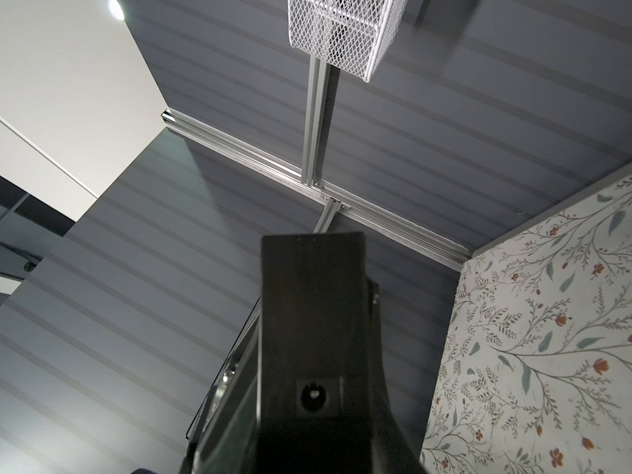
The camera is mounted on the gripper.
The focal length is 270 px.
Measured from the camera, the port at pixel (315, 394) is 2.6 in away.
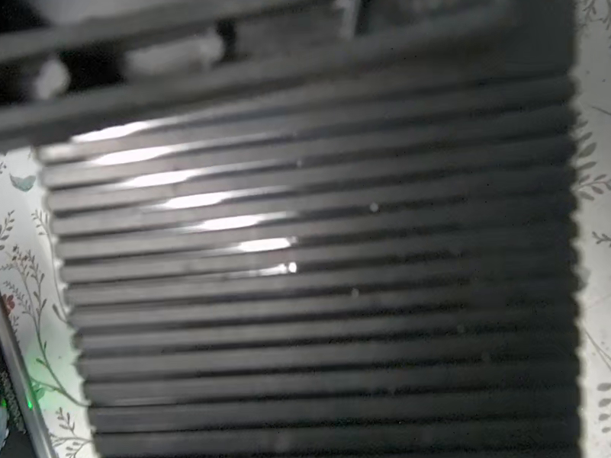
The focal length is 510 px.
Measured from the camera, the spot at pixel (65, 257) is 2.6 in away.
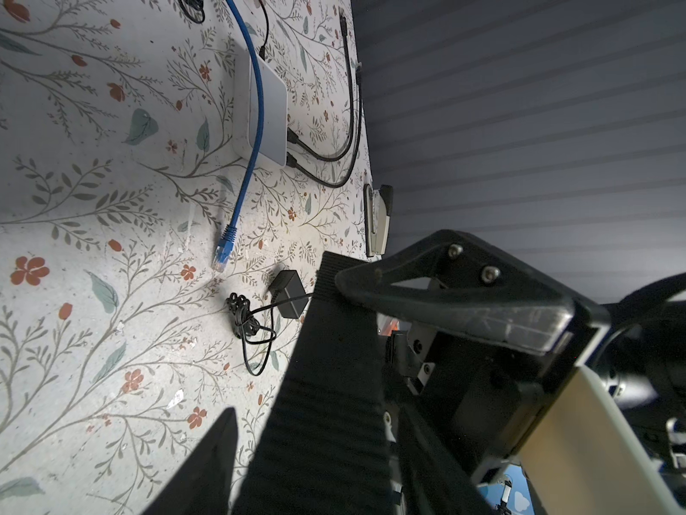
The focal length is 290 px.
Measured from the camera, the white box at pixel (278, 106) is 13.5 in away.
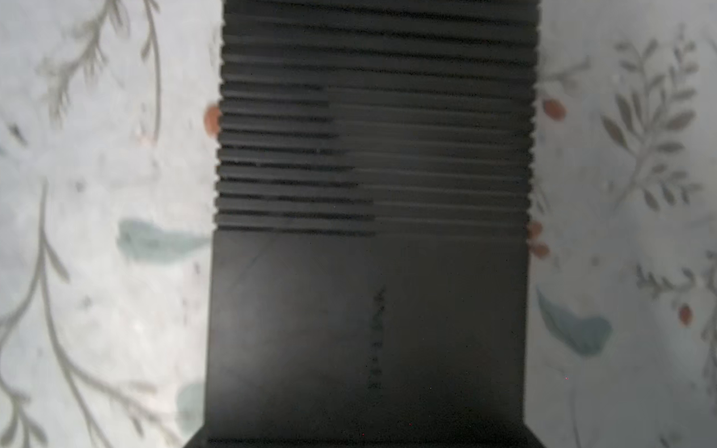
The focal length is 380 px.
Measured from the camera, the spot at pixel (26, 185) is 3.9 in away.
